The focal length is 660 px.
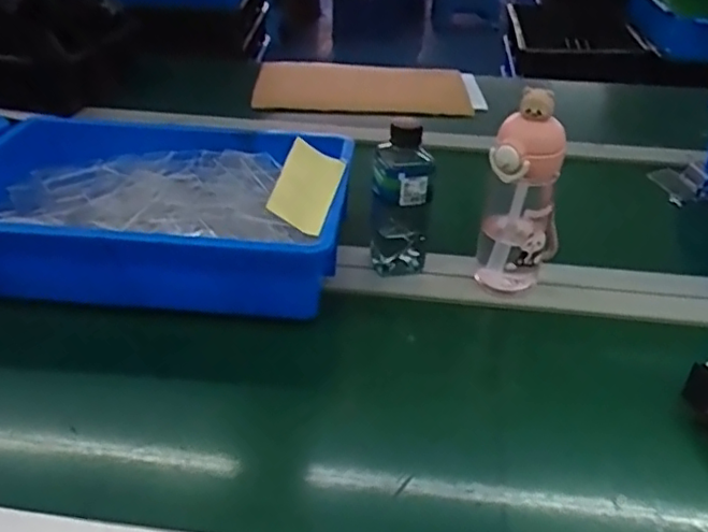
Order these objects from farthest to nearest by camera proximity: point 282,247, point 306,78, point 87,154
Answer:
point 306,78, point 87,154, point 282,247

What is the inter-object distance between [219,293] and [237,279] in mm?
56

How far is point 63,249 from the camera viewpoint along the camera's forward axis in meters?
0.70

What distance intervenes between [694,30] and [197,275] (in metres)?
1.37

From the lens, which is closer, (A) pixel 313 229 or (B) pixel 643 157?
(A) pixel 313 229

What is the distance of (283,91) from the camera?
1.20 m

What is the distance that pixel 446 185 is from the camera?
0.89 metres

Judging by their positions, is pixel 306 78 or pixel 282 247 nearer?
pixel 282 247

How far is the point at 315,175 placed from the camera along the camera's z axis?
70.4 cm

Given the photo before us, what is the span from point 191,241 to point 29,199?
333mm

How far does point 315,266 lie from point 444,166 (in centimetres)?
29.8

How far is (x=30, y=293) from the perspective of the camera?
0.75 meters

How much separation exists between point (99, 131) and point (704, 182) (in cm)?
85.2

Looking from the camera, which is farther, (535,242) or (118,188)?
(118,188)

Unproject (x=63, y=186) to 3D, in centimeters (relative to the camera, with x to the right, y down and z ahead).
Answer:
(-37.7, -10.3, 86.0)

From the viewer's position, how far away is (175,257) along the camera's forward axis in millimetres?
671

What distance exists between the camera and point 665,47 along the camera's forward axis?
5.049 feet

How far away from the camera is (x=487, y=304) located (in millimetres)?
708

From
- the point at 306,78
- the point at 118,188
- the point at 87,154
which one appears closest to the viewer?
the point at 118,188

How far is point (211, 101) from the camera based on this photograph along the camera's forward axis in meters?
1.56

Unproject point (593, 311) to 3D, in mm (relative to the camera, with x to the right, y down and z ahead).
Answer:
(251, 47, 694)

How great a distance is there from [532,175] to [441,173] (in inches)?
9.99

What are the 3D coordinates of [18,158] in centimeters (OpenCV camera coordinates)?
(-42.2, -13.5, 83.2)
